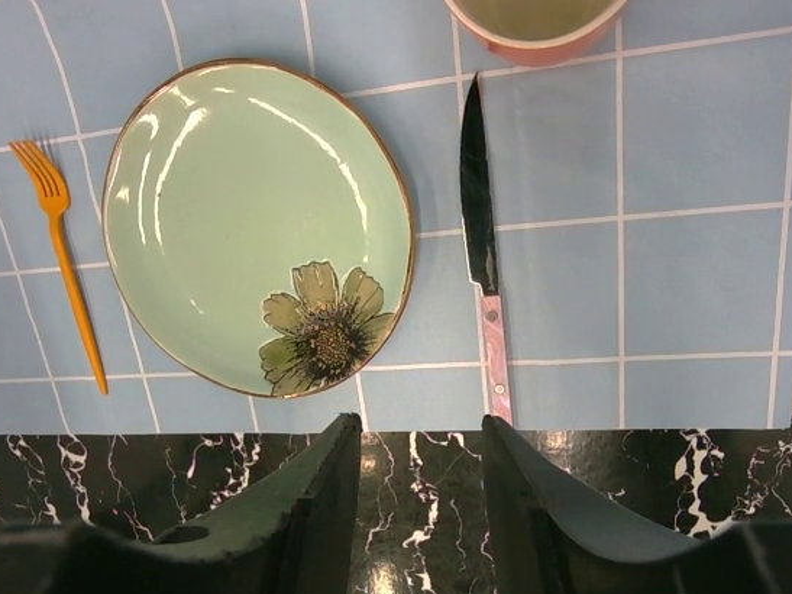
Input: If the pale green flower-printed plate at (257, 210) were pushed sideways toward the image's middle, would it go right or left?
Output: right
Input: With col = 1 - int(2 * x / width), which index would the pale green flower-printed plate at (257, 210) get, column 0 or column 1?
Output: column 1
